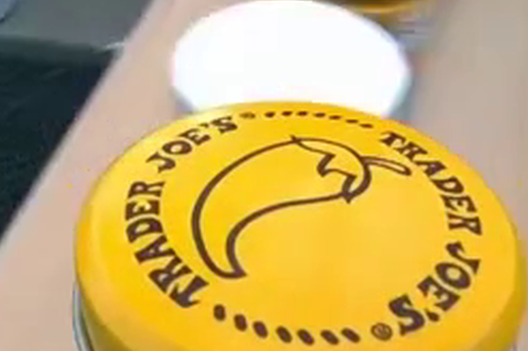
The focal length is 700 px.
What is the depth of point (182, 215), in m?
0.071
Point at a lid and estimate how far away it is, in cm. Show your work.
Position in the image: (302, 279)
Endpoints: (80, 290), (524, 290)
Apparent size = 524 − 80 = 444 px
Physical size ≈ 4.3 cm
Distance from the camera = focal length × physical size ÷ apparent size = 700 × 4.3 ÷ 444 = 6.8 cm
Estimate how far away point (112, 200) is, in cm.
7.3
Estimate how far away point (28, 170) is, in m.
0.731
